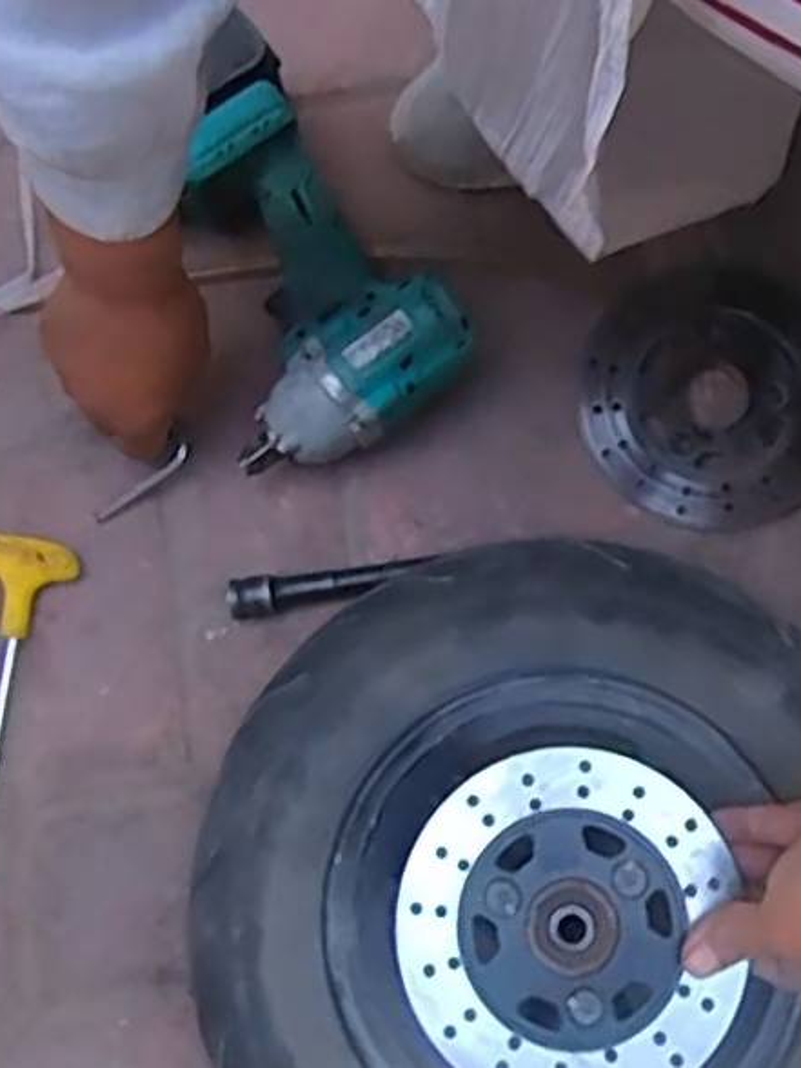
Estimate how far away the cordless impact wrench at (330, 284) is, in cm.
58.2
